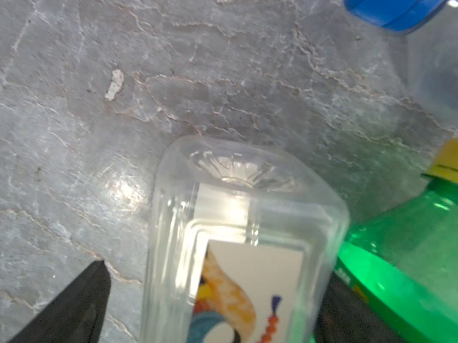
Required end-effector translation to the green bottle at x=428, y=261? 8.1 cm right / 1.3 cm up / 0.5 cm back
